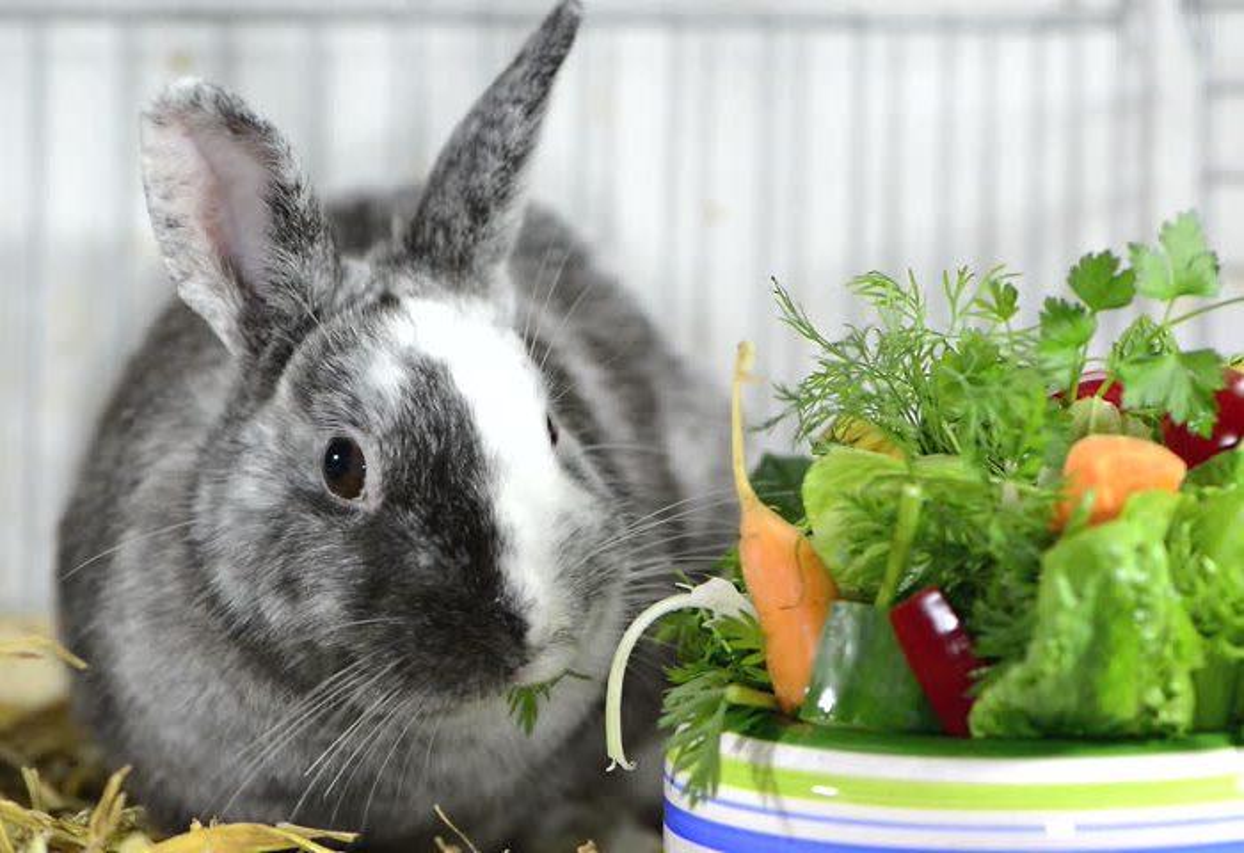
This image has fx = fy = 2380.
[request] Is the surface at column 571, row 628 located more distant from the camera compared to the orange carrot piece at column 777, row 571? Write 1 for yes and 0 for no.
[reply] 1
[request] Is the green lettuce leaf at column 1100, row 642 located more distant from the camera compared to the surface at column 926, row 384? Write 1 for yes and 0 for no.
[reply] 0
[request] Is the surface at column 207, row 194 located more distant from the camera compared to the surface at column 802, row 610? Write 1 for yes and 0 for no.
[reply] 1
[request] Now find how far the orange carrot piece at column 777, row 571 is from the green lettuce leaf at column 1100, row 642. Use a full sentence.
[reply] The real-world distance between the green lettuce leaf at column 1100, row 642 and the orange carrot piece at column 777, row 571 is approximately 9.2 cm.
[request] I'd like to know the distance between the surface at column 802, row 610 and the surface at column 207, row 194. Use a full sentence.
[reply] The Euclidean distance from the surface at column 802, row 610 to the surface at column 207, row 194 measures 27.7 cm.
